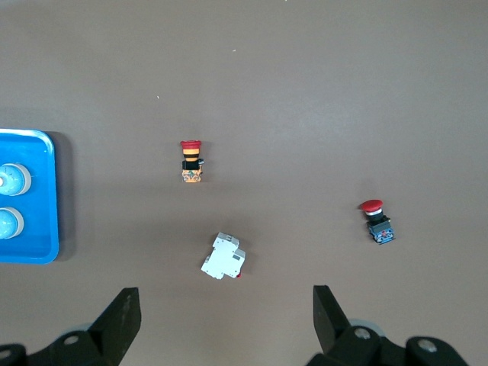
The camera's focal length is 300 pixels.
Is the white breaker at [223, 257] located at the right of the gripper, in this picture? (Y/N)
N
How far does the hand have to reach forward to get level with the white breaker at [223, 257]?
38.3 cm more.
